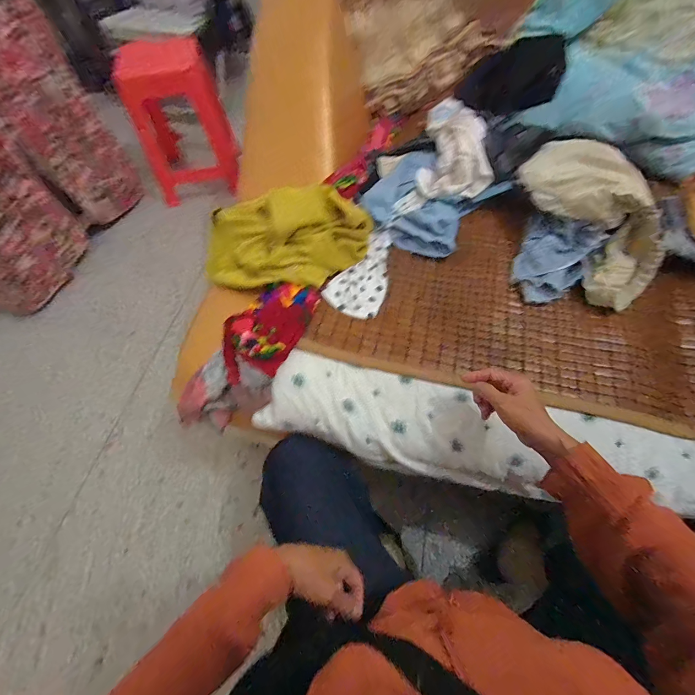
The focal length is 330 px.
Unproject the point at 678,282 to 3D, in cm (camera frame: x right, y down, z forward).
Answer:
(62.8, -12.4, 62.2)

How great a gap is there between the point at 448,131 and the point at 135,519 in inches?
48.07

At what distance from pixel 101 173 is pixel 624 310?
5.435 ft

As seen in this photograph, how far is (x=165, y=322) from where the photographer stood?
113.9cm

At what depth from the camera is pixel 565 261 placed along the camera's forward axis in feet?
1.944

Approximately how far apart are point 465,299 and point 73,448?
3.707 ft

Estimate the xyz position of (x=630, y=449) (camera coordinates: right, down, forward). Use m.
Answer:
(0.438, 0.157, 0.507)

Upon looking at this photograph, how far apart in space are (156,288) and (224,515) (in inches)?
32.69

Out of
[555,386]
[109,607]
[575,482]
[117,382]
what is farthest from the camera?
[117,382]

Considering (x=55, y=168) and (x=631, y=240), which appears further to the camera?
(x=55, y=168)

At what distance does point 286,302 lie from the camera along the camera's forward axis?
0.629 m

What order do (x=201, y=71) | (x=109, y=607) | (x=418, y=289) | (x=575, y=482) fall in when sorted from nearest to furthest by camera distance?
1. (x=575, y=482)
2. (x=418, y=289)
3. (x=109, y=607)
4. (x=201, y=71)

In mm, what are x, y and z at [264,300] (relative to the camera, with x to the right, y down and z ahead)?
(-163, -92, 639)

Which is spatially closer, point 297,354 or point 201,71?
point 297,354

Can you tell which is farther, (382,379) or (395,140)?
(395,140)

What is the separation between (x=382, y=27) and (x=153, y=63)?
2.933ft

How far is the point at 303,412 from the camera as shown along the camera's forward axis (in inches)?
21.77

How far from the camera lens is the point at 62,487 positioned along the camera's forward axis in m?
0.893

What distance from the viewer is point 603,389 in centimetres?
53.4

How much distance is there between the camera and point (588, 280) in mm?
593

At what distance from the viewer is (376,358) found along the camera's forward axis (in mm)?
577

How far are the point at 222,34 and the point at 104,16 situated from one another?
0.596m

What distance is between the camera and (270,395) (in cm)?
56.3
